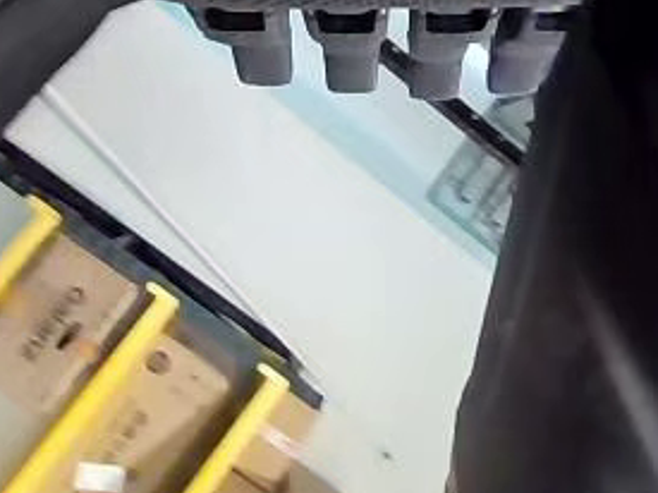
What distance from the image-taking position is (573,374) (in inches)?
2.19

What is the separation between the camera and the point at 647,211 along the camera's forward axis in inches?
1.93

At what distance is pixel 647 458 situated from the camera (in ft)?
0.174

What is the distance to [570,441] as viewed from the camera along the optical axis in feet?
0.185

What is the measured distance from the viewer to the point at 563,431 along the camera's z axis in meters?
0.057

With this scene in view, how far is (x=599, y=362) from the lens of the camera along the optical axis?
0.176 ft

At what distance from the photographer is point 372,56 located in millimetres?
166

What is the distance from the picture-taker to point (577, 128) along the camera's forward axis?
0.053m

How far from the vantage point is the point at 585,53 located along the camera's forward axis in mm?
53
